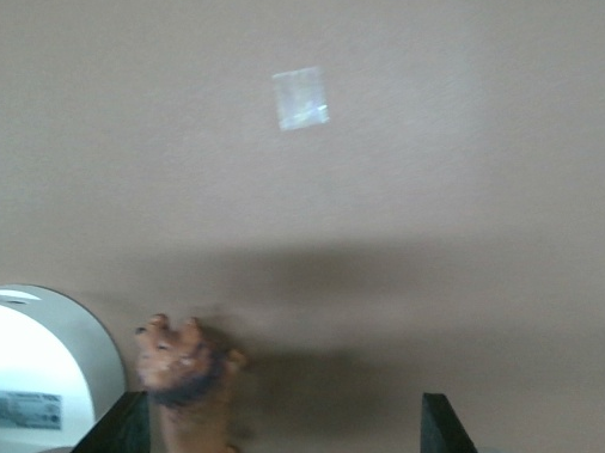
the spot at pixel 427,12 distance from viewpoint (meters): 0.238
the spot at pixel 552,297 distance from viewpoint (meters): 0.247
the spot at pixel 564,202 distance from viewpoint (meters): 0.243
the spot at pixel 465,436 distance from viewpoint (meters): 0.120
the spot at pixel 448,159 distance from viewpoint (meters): 0.244
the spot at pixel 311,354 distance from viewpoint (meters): 0.255
